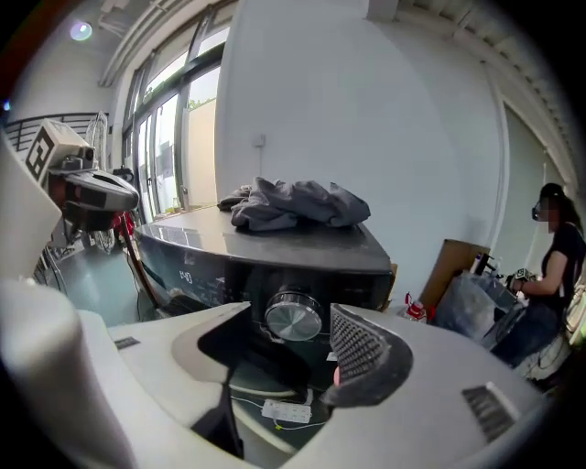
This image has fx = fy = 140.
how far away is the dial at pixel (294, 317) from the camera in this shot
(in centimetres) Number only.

12.9

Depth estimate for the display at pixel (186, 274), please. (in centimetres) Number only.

17.4

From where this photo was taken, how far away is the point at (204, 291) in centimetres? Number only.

17.3

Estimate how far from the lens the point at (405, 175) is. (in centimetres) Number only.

62.5

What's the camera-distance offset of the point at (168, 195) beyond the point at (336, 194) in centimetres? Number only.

128.2

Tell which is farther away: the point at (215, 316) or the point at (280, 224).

point at (280, 224)

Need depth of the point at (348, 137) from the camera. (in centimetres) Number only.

64.4

